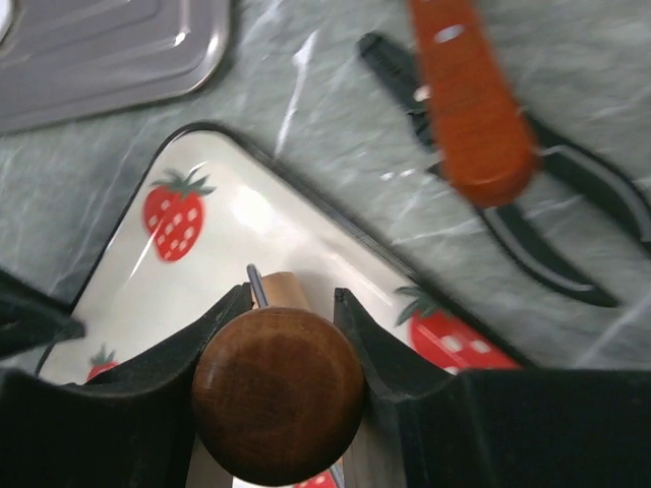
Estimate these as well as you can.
The real-world distance between the point at (602, 215) and the point at (179, 366) is approximately 19 centimetres.
In this photo, of the point at (506, 356) and the point at (341, 411), the one closer to the camera is the point at (341, 411).
In this image, the depth of the point at (602, 215) is roughly 20 centimetres.
Taking the point at (179, 366) as the reference, the point at (4, 284) is farther away by 19 centimetres.
The camera sees the point at (193, 151) at a depth of 28 centimetres.
The camera sees the point at (502, 334) at a depth of 21 centimetres.
As the crow flies, the point at (193, 151) to the point at (506, 356) is 21 centimetres.
